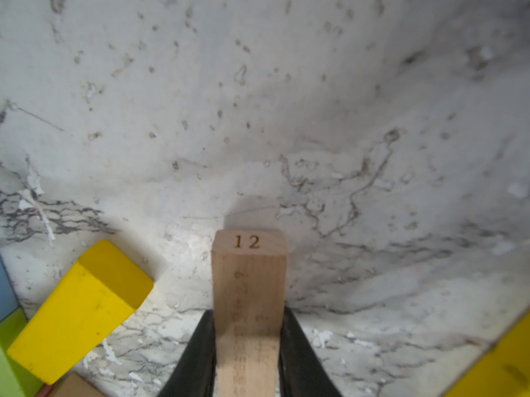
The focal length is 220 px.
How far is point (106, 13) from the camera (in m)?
0.07
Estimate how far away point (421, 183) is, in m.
0.07
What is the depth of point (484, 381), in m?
0.08
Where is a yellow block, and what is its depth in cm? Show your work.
Location: (104, 288)
Opposite edges: (52, 292), (104, 338)
Size in pixels = √((104 − 52)² + (338 − 292)²) = 69 px
Physical size ≈ 2.8 cm
Depth = focal length × physical size ÷ size in pixels = 220 × 2.8 ÷ 69 = 8.9 cm
